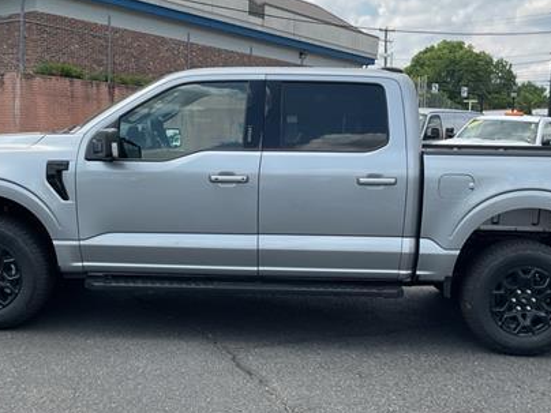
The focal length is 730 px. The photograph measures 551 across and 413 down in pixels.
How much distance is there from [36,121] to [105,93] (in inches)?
110

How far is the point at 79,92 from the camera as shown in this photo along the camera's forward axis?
21860mm

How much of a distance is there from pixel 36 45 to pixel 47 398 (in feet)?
69.1

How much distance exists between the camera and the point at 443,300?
22.1 feet

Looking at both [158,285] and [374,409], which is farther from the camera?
[158,285]

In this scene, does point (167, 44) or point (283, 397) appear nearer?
point (283, 397)

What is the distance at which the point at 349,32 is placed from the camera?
4316cm

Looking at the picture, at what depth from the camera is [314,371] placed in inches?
187

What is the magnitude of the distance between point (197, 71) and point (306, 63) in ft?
111

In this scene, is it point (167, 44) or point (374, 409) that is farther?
point (167, 44)

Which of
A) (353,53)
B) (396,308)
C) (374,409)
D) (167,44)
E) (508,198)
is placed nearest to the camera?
(374,409)

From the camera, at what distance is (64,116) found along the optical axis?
2158cm

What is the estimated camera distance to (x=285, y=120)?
5.24m

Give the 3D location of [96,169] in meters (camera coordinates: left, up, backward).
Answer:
(1.29, 0.26, -5.24)

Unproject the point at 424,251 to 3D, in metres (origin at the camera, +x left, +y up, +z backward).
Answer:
(-1.05, -0.32, -5.11)

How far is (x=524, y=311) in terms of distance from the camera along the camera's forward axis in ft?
16.8

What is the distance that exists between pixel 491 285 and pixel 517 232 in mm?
487

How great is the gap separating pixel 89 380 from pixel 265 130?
6.85ft

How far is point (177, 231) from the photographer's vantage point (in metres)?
5.23

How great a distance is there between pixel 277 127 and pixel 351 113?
1.77 feet

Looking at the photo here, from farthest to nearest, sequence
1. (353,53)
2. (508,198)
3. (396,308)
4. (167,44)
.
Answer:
(353,53), (167,44), (396,308), (508,198)

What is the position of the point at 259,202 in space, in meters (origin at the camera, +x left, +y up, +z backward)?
(0.11, 0.03, -5.13)

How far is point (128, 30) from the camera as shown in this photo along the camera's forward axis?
27455mm
